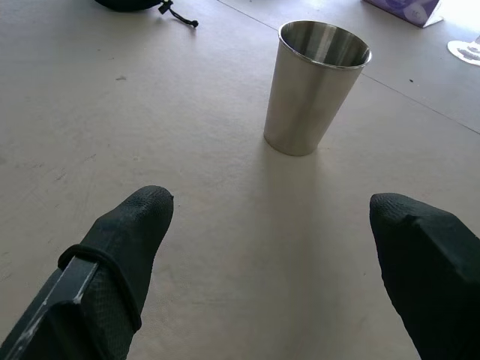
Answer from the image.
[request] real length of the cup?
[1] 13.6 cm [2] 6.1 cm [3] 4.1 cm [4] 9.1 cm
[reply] 4
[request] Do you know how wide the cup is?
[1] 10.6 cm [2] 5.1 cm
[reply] 2
